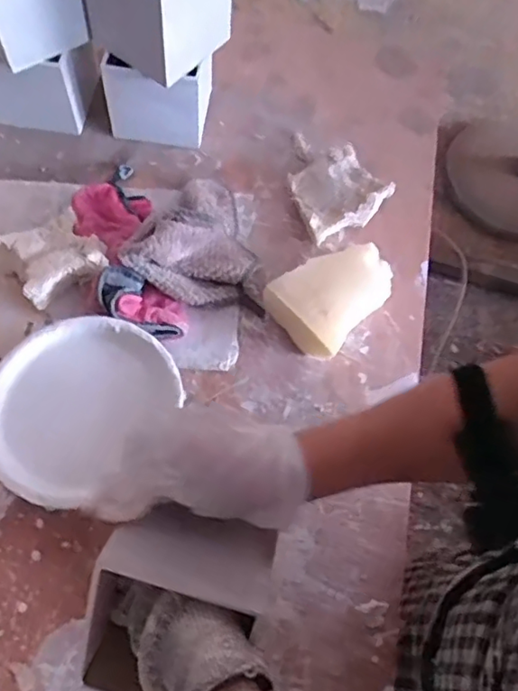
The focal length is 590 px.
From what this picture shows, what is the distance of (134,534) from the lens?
0.409m

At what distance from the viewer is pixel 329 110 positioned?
774mm

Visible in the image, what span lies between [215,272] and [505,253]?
1.093m

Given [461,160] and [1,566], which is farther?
[461,160]

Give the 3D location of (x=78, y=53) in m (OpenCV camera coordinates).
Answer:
(-0.215, -0.347, 0.676)

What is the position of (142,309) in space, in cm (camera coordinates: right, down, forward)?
(-12.1, -3.8, 60.8)

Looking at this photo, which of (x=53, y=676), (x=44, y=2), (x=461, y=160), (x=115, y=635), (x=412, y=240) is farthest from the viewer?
(x=461, y=160)

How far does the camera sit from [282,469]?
0.402 meters

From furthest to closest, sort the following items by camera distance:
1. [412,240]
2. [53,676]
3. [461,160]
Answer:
[461,160] → [412,240] → [53,676]

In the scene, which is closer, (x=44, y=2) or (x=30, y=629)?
(x=30, y=629)

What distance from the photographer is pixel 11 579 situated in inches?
20.25

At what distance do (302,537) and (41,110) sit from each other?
1.886ft

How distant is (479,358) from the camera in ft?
4.620

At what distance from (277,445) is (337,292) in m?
0.239

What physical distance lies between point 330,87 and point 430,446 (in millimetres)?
575

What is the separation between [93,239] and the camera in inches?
24.30

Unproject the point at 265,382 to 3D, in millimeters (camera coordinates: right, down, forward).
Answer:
(7, 37, 603)

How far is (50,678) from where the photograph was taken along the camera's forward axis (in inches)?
19.14

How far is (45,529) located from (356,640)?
28.5cm

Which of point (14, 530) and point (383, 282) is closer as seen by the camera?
point (14, 530)

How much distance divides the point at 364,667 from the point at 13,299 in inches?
18.92

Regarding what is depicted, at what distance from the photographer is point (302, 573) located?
52.9 centimetres

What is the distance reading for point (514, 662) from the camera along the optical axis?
315mm
